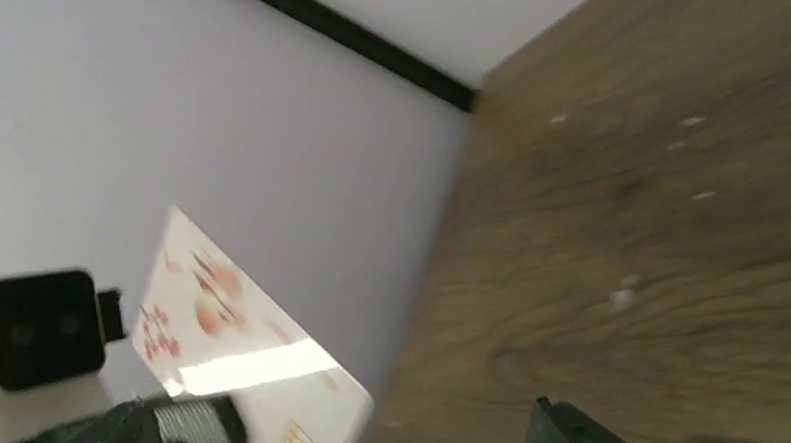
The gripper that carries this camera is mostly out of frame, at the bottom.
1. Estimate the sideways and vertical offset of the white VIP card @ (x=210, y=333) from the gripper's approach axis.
Left: 3.8 centimetres / down: 3.2 centimetres.
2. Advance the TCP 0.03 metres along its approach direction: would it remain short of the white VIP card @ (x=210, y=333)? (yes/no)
Yes.
